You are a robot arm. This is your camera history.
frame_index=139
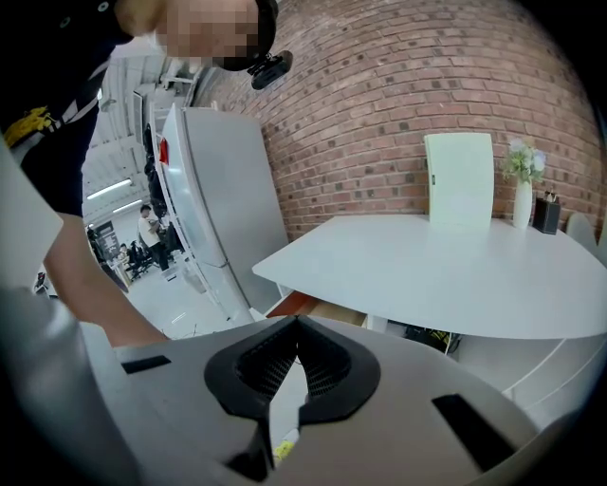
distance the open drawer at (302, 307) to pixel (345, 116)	90.7cm
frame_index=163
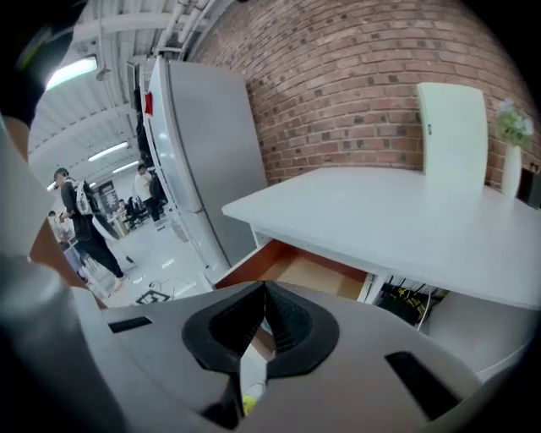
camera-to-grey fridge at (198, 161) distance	53.6cm
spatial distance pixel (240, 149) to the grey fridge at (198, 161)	27.1cm
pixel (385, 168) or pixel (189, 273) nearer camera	pixel (385, 168)
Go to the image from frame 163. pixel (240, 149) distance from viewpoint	70.3cm
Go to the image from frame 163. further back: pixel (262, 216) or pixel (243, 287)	pixel (262, 216)
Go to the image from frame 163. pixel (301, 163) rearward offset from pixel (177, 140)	28.4cm
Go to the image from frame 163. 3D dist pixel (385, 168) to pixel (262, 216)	59.4cm
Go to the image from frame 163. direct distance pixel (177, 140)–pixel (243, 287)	64.5cm
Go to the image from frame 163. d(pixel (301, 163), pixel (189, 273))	147.8cm
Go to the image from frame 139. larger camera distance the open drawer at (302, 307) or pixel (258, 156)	pixel (258, 156)
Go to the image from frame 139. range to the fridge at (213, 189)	61.2cm
